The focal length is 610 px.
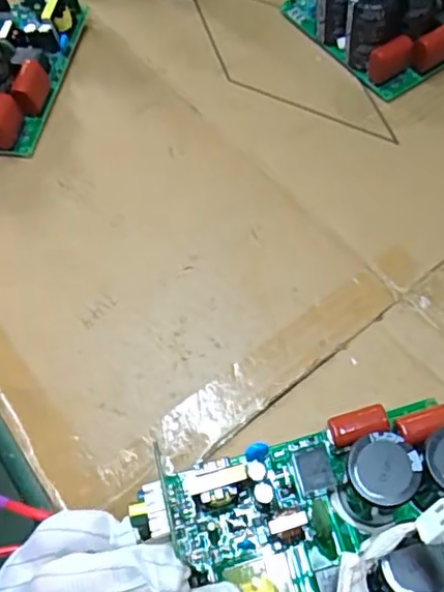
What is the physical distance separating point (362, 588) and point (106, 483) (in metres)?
0.137

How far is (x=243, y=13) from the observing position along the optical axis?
461 millimetres

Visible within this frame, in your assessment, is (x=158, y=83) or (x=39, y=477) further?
(x=158, y=83)

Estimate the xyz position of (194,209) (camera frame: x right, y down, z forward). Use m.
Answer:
(-0.016, -0.052, 0.367)

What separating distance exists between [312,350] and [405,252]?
0.082 metres

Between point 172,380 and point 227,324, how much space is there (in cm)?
4.2

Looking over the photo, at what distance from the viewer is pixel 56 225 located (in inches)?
14.77

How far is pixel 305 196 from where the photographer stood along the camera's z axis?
14.39 inches

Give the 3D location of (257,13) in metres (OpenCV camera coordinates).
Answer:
(0.027, -0.212, 0.459)

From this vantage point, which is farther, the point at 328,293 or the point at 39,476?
the point at 328,293

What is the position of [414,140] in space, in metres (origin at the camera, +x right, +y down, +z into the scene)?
(0.122, -0.099, 0.380)

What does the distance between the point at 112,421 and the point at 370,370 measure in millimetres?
133

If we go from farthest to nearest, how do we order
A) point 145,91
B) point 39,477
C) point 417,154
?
point 145,91, point 417,154, point 39,477

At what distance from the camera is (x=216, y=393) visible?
0.308 meters

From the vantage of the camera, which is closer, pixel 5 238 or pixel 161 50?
pixel 5 238

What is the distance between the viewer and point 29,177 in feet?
1.298

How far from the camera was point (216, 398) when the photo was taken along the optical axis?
307 mm

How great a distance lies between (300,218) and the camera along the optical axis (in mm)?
358

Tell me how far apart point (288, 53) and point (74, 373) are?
0.270m

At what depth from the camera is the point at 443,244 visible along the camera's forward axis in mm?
339

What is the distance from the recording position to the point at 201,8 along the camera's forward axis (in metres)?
0.465

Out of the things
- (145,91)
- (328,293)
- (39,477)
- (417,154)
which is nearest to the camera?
(39,477)

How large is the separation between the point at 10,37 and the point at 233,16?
15.9 cm
